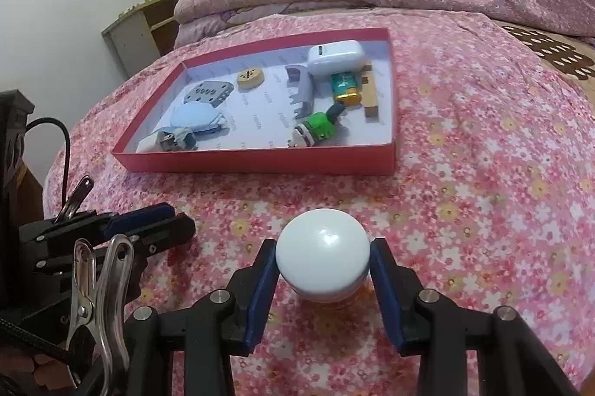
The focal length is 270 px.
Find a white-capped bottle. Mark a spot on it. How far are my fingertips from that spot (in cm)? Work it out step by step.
Where the fingertips would meet: at (328, 251), depth ~ 12.9 cm
White-capped bottle: at (321, 256), depth ~ 10.3 cm
Forward = object depth - fingertip depth = 10.3 - 12.9 = -2.6 cm
Right of the fingertips ~ -0.3 cm
Down from the fingertips ~ -0.5 cm
Straight-line distance = sqrt(forward**2 + right**2 + down**2) = sqrt((-2.6)**2 + (-0.3)**2 + (-0.5)**2) = 2.7 cm
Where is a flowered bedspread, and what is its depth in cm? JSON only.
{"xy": [477, 168], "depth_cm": 16.2}
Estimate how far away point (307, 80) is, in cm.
23.4
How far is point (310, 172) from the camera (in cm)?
18.6
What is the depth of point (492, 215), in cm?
14.2
